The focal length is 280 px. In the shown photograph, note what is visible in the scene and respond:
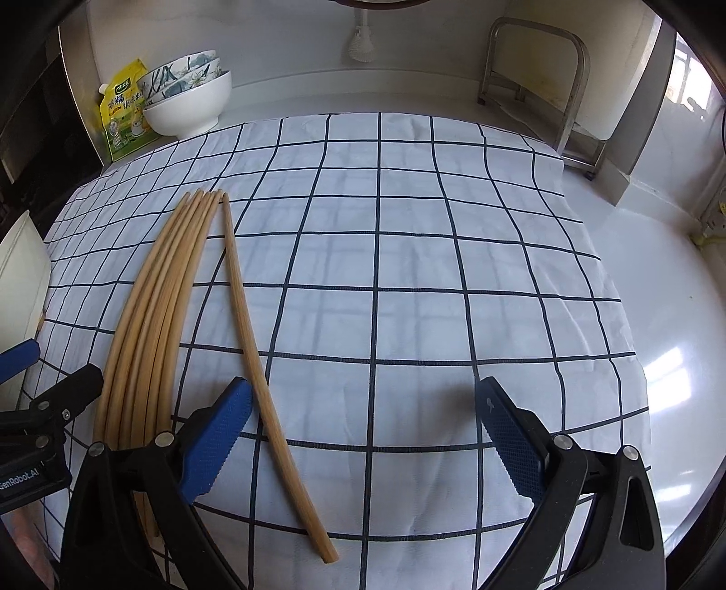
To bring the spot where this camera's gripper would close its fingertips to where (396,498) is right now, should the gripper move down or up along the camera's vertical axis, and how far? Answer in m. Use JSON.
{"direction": "down", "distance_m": 0.038}

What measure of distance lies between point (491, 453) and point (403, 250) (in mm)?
114

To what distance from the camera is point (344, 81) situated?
31.4cm

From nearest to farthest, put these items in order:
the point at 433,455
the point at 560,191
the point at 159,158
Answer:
the point at 433,455
the point at 560,191
the point at 159,158

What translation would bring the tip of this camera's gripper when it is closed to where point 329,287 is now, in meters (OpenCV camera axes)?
(-0.019, -0.048, 0.013)

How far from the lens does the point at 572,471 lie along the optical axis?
0.047 m

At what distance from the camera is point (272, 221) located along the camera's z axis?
6.68 inches

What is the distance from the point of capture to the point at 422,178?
0.193 m

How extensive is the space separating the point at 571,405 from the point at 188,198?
0.293 meters

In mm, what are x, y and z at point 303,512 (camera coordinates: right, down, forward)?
(-24, 80, 87)

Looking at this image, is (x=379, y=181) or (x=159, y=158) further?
(x=159, y=158)

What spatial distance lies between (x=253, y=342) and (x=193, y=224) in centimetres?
10.8

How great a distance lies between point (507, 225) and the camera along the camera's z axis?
6.54 inches

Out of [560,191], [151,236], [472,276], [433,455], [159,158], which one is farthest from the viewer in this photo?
[159,158]

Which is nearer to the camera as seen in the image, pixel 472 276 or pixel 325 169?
pixel 472 276

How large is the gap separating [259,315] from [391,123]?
0.652ft

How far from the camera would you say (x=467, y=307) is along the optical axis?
13.5 cm

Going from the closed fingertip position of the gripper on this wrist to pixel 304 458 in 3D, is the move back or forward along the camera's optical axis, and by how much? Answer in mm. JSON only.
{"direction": "back", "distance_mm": 29}

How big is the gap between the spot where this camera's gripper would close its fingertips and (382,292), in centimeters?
4.7

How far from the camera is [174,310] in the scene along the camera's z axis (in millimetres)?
130

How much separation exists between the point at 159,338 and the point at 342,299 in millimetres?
103

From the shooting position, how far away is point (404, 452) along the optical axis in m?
0.101

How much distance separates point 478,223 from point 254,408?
16.8cm

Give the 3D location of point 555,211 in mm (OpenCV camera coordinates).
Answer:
(156, -80, 179)

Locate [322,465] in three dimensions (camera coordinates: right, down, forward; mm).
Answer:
(-17, 62, 99)

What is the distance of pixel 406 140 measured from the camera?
0.210 m

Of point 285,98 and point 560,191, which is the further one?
point 285,98
